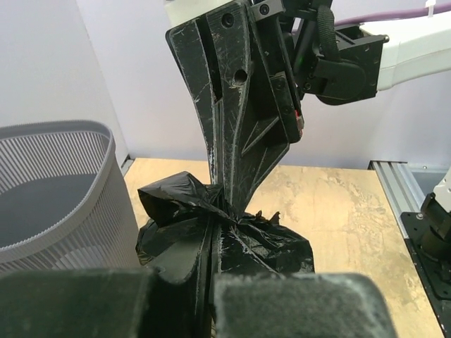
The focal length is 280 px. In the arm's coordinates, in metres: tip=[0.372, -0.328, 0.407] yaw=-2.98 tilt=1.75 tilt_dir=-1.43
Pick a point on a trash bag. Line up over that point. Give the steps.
Trash bag: pixel (257, 237)
Spot straight below the gripper: (214, 216)
Gap right in the picture ≈ 0.023 m
Gap up in the picture ≈ -0.011 m
Picture right, in the arm's axes = (cos(yaw), sin(yaw)) = (cos(-2.98), sin(-2.98)) = (-0.987, -0.161)
Picture up, in the arm's axes = (-sin(yaw), cos(yaw)) = (0.161, -0.987)
Move = gap right × picture right + gap up × picture up = 0.023 × (-0.987, -0.161) + (-0.011) × (0.161, -0.987) = (-0.024, 0.007) m
Goal = tip + move = (0.372, -0.328) + (-0.024, 0.007) = (0.348, -0.321) m
Distance to move = √((-0.024)² + 0.007²) = 0.025 m
Already lined up (within 0.02 m)? 0.025 ≥ 0.02, so no
